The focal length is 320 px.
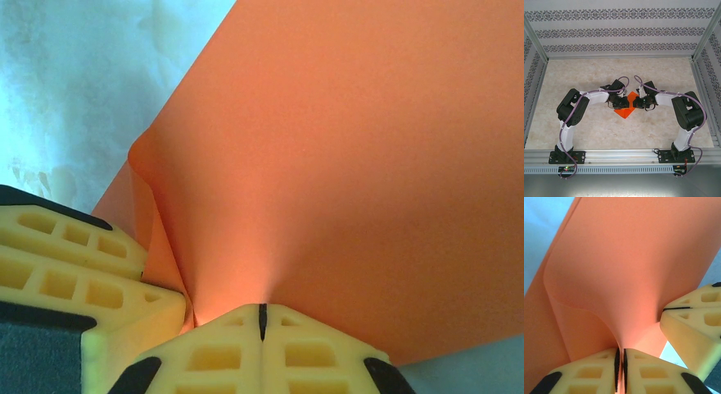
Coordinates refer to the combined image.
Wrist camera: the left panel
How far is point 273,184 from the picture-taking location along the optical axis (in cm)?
8.9

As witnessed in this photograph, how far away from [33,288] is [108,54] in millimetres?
90

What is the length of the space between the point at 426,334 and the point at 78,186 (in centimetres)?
15.0

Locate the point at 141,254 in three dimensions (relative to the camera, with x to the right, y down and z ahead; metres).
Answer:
(-0.044, 0.019, 0.117)

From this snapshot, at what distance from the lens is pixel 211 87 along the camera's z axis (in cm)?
9.6

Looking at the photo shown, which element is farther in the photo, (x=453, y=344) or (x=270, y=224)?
(x=270, y=224)

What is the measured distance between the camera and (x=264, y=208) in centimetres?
9.2

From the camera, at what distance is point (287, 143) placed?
0.084 metres

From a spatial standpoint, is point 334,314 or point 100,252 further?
point 100,252

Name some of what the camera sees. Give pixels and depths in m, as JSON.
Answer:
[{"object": "sheet", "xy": [352, 164], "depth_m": 0.075}]

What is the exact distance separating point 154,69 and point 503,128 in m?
0.101

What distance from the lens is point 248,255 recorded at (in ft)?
0.318

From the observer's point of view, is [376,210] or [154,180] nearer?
[376,210]

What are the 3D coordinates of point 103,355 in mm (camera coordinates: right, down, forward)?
(-39, 38, 78)

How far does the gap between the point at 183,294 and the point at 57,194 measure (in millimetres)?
100

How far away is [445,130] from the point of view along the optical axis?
0.064m

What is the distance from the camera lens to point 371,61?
0.069 meters

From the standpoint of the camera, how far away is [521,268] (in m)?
0.060
